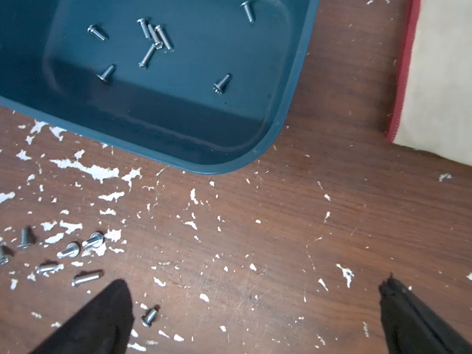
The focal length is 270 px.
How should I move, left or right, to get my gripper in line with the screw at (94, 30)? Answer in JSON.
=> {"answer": "left"}
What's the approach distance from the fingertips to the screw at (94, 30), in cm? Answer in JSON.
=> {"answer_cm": 20.3}
